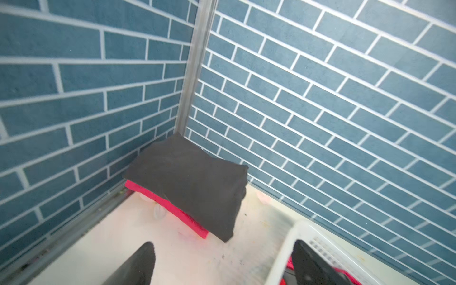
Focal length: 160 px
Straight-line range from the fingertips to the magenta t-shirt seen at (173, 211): 292 millimetres.
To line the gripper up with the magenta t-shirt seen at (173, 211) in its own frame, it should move 106 millimetres to the left and 176 millimetres down.
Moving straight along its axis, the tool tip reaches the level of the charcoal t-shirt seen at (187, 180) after 263 millimetres.
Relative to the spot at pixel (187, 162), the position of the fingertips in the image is lower.
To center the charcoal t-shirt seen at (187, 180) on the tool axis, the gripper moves 80 millimetres to the left and 139 millimetres down.
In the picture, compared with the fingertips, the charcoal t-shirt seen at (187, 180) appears higher.
